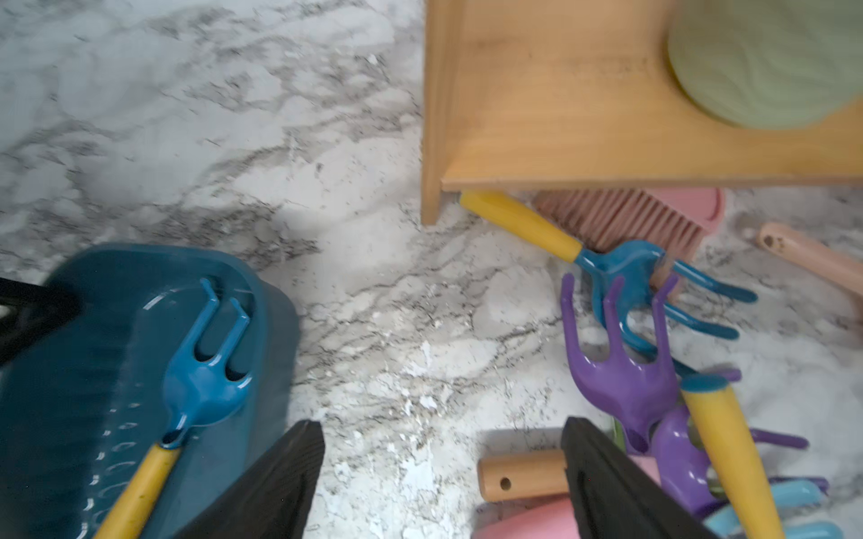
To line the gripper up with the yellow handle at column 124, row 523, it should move 20.9 centimetres left and 14.6 centimetres down.
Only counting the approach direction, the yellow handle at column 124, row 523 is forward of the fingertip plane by 4.6 centimetres.
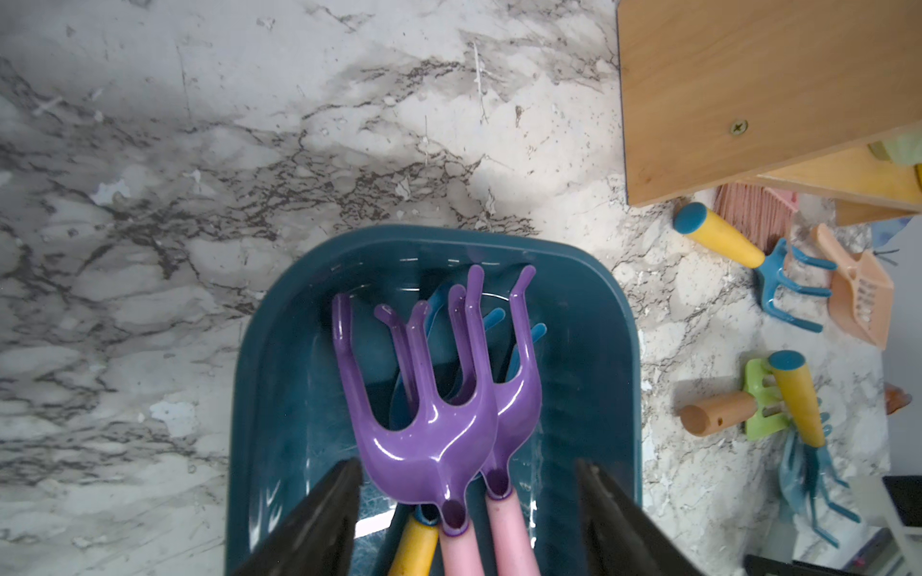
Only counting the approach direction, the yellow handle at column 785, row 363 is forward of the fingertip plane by 17.4 centimetres.
